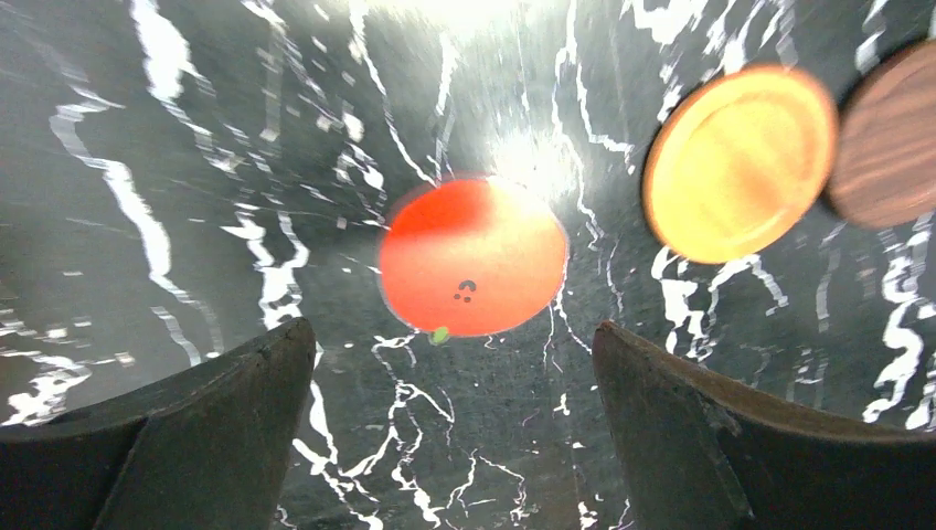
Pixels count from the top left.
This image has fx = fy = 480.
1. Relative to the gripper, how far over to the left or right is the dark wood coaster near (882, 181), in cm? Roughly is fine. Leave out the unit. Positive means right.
21
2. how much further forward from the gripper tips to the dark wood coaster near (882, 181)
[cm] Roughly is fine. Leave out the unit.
10
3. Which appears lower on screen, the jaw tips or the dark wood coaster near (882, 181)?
the jaw tips
